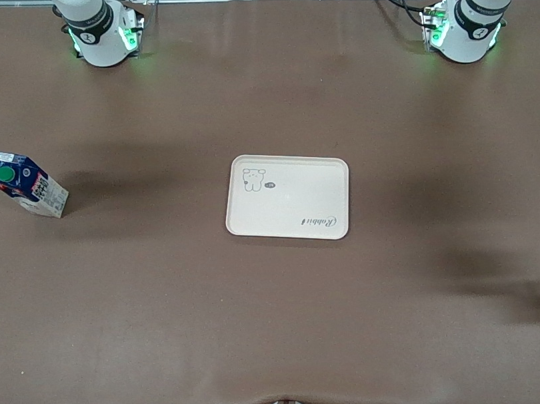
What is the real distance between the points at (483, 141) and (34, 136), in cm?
122.1
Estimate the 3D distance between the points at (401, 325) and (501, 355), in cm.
23.0
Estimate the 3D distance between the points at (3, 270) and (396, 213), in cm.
98.4
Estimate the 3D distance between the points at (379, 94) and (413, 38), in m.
0.227
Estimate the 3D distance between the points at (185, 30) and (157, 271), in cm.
73.0
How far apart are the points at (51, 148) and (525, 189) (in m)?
1.264
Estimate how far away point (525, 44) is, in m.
1.287
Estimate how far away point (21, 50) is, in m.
1.312
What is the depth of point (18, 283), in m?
1.069
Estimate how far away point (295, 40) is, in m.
1.294
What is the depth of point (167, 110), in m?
1.233
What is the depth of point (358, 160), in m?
1.158
